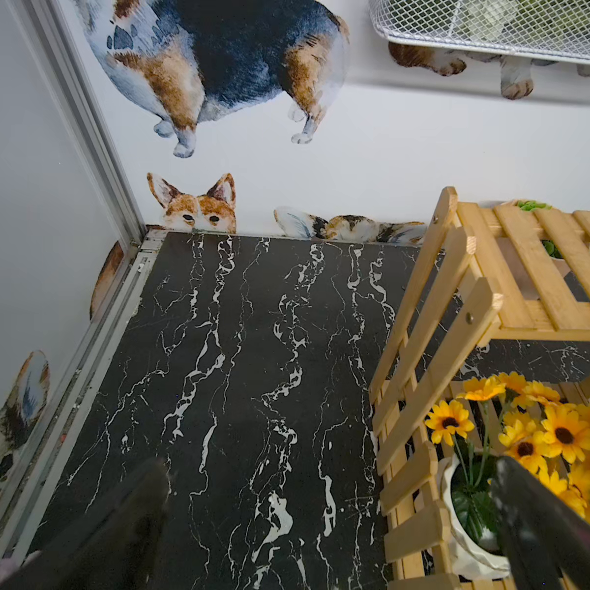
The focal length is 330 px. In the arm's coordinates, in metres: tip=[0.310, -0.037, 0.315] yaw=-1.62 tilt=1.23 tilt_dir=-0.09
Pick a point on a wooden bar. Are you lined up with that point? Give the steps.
Wooden bar: at (569, 318)
Going straight down, the gripper lands at: (298, 575)
Error right in the image ≈ 0.126 m
Error up in the image ≈ 0.077 m
Image right, in the arm's axes = (cos(yaw), sin(yaw)) = (cos(-1.62), sin(-1.62)) = (-0.049, -0.999)
Image up, in the arm's axes = (-sin(yaw), cos(yaw)) = (0.999, -0.049)
Move = error right * image right + error up * image up = 0.126 * (-0.049, -0.999) + 0.077 * (0.999, -0.049) = (0.071, -0.130) m
New position = tip + move = (0.310, -0.037) + (0.071, -0.130) = (0.381, -0.167) m
Distance to move = sqrt(0.071^2 + (-0.130)^2) = 0.148 m
Lined up (within 0.02 m)? 0.148 >= 0.02, so no
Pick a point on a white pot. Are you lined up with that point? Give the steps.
White pot: at (477, 564)
Going straight down, the gripper lands at: (298, 575)
Error right in the image ≈ 0.133 m
Error up in the image ≈ 0.000 m
Image right, in the arm's axes = (cos(yaw), sin(yaw)) = (cos(-1.62), sin(-1.62)) = (-0.049, -0.999)
Image up, in the arm's axes = (-sin(yaw), cos(yaw)) = (0.999, -0.049)
Move = error right * image right + error up * image up = 0.133 * (-0.049, -0.999) + 0.000 * (0.999, -0.049) = (-0.007, -0.133) m
New position = tip + move = (0.310, -0.037) + (-0.007, -0.133) = (0.303, -0.170) m
Distance to move = sqrt((-0.007)^2 + (-0.133)^2) = 0.133 m
Lined up (within 0.02 m)? 0.133 >= 0.02, so no
